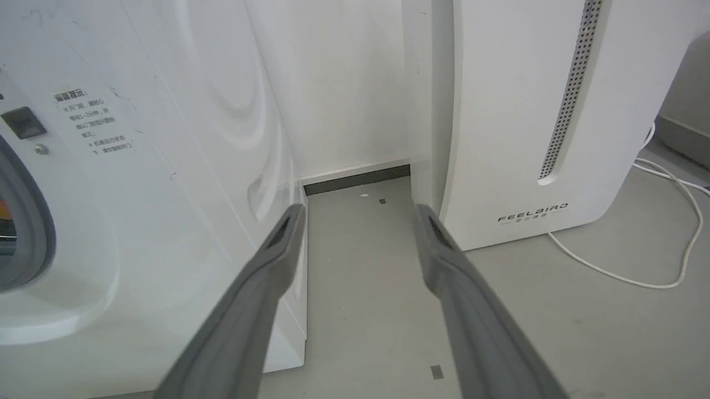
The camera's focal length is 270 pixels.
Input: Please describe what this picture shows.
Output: The picture shows an open gripper above a grey floor, with a white front-loading machine with a round door on the left and a white appliance labelled FEELBIRD with a white cable beside it on the right.
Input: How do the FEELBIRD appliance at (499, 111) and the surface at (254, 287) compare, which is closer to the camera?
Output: surface at (254, 287)
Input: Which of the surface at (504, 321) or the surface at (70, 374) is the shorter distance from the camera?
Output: surface at (504, 321)
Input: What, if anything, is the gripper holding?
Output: The gripper is not holding anything.
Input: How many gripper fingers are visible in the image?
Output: Two gripper fingers.
